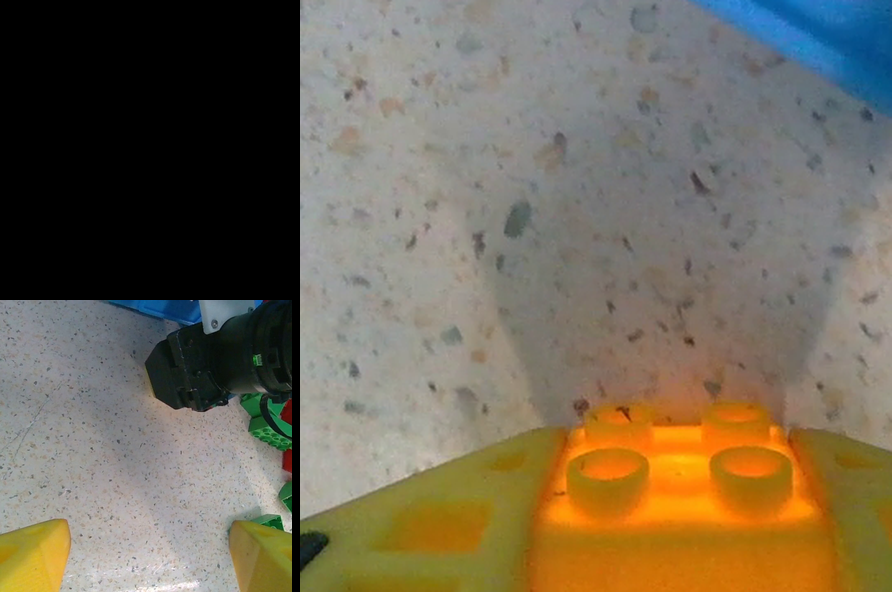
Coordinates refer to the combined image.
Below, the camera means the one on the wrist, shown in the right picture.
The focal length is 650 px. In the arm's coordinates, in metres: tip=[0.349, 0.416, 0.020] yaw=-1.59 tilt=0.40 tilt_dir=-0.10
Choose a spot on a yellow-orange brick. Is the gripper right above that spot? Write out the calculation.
Yellow-orange brick: at (677, 481)
Spot straight below the gripper: (680, 464)
Gap right in the image ≈ -0.001 m
Gap up in the image ≈ 0.006 m, ignoring height (the point only appears below the landing spot because of the viewpoint)
Image right, in the arm's axes = (cos(yaw), sin(yaw)) = (cos(-1.59), sin(-1.59)) = (-0.019, -1.000)
Image up, in the arm's axes = (-sin(yaw), cos(yaw)) = (1.000, -0.019)
Move = gap right × image right + gap up × image up = -0.001 × (-0.019, -1.000) + 0.006 × (1.000, -0.019) = (0.006, 0.001) m
New position = tip + move = (0.349, 0.416) + (0.006, 0.001) = (0.355, 0.417) m
Distance to move = √(0.006² + 0.001²) = 0.006 m
Lined up (within 0.02 m)? 0.006 < 0.02, so yes
